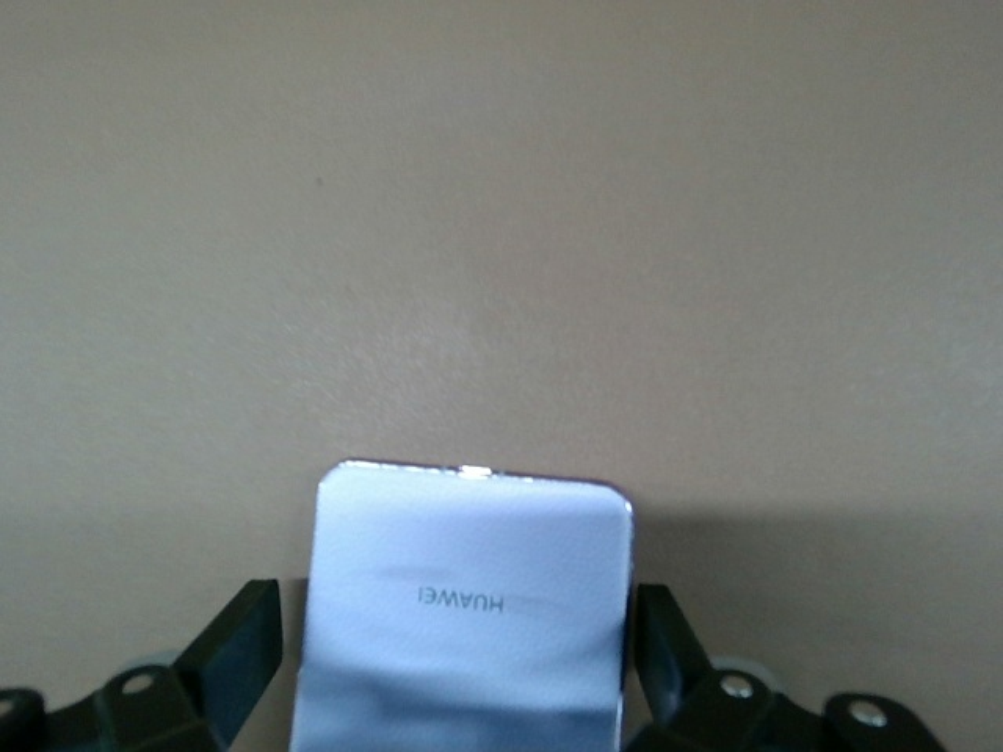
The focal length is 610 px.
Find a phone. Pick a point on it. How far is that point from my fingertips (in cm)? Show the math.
Where the fingertips would meet: pixel (465, 599), depth ≈ 16.4 cm
Phone: pixel (467, 591), depth ≈ 14.0 cm
Ahead = object depth − fingertip depth = 14.0 − 16.4 = -2.4 cm
Right of the fingertips ≈ 0.2 cm
Down from the fingertips ≈ -1.1 cm
Straight-line distance = √(ahead² + right² + down²) = √((-2.4)² + 0.2² + (-1.1)²) = 2.6 cm
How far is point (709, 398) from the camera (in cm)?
15.6
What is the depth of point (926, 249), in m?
0.157
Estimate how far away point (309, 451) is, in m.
0.161
